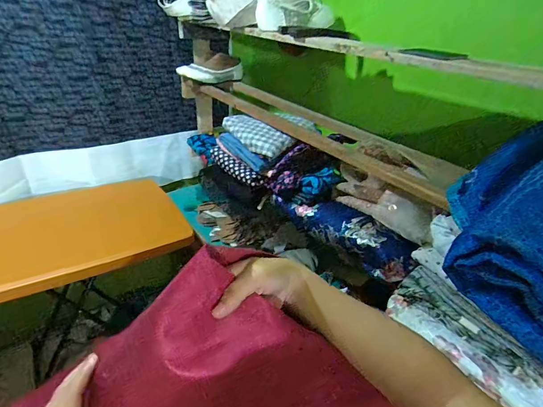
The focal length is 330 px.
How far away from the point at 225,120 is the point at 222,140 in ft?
0.222

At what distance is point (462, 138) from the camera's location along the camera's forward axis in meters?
0.925

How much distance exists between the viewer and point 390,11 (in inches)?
42.04

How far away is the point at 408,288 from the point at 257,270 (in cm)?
42.4

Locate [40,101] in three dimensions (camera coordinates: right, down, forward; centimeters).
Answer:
(-75.8, -33.5, 109.2)

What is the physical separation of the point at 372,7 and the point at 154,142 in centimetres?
95.9

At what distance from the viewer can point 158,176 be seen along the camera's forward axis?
1.487 meters

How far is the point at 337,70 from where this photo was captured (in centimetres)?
114.6

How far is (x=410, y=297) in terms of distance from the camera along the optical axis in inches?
24.74

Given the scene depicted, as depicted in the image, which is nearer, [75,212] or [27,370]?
[75,212]

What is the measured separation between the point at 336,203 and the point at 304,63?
26.48 inches

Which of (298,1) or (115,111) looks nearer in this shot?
(298,1)

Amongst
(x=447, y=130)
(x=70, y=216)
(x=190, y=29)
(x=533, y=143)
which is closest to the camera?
(x=533, y=143)

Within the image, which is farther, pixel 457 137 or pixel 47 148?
pixel 47 148

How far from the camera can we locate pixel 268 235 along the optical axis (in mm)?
1200

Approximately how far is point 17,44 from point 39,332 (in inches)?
45.09

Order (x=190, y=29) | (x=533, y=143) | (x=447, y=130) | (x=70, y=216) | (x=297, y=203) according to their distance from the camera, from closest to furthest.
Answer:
(x=533, y=143), (x=297, y=203), (x=447, y=130), (x=70, y=216), (x=190, y=29)

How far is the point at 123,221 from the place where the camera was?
114.1cm

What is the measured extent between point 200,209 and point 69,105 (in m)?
0.585

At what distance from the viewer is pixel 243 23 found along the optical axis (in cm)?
91.0

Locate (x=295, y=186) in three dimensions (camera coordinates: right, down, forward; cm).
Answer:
(6.3, -4.3, 86.4)

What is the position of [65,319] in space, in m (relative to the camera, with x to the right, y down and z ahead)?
(-0.803, 0.452, 1.297)

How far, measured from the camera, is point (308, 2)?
92.1 centimetres
